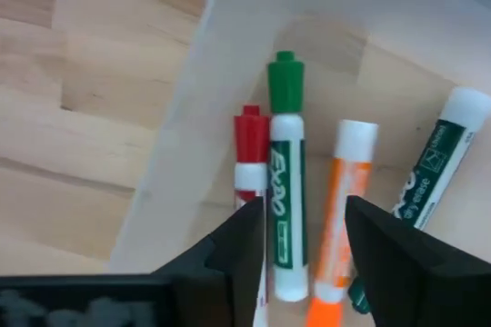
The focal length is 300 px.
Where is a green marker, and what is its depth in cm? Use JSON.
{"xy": [469, 105], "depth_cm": 13.4}
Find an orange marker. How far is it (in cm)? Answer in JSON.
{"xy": [358, 132], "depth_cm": 14.2}
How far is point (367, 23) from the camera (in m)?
0.147
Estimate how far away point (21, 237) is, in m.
0.191
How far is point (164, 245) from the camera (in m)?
0.179
